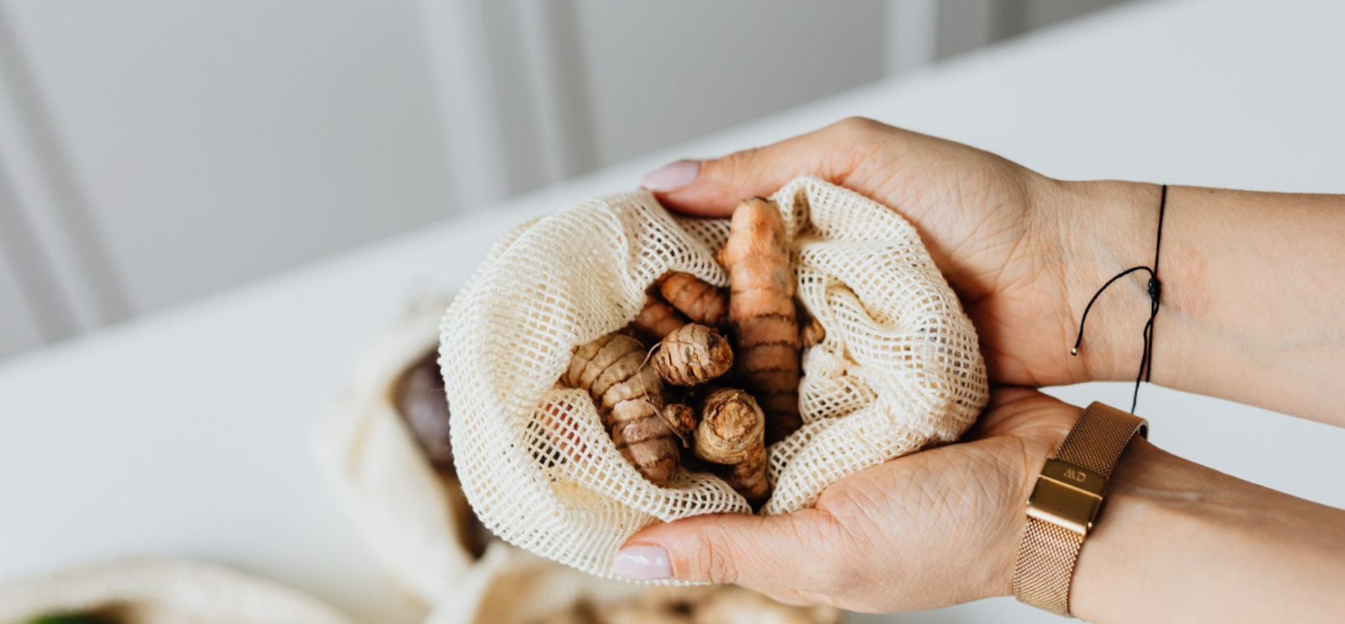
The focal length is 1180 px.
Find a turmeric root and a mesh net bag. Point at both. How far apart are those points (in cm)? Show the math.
Turmeric root: pixel (766, 313), depth ≈ 31.6 cm
Mesh net bag: pixel (605, 283), depth ≈ 31.9 cm
Gap in the image plane ≈ 4.4 cm
Depth gap = 31.9 − 31.6 = 0.3 cm
Straight-line distance = √(gap in the image plane² + depth gap²) = √(4.4² + 0.3²) = 4.4 cm
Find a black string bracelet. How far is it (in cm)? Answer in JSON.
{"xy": [1153, 306], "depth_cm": 34.8}
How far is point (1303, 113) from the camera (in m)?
0.477
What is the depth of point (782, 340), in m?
0.318
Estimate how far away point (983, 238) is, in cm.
34.6
